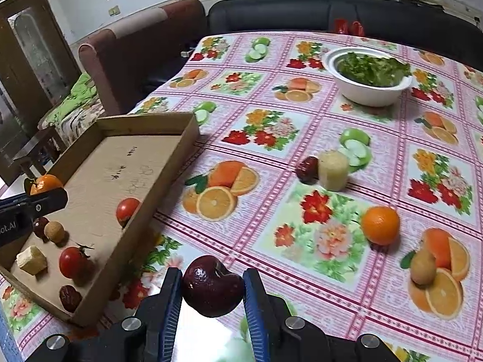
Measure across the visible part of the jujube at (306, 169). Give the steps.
True size ≈ 2.8 cm
Endpoints: (306, 157), (306, 184)
Size in pixels = 184 − 157 = 27 px
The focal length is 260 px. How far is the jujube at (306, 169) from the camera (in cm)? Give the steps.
Depth = focal length × true size / size in pixels = 260 × 2.8 / 27 = 27.0 cm
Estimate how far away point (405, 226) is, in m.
0.194
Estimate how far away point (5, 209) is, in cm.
11.4
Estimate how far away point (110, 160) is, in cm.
37.2
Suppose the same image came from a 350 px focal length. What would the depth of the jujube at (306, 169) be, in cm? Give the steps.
Depth = focal length × true size / size in pixels = 350 × 2.8 / 27 = 36.3 cm
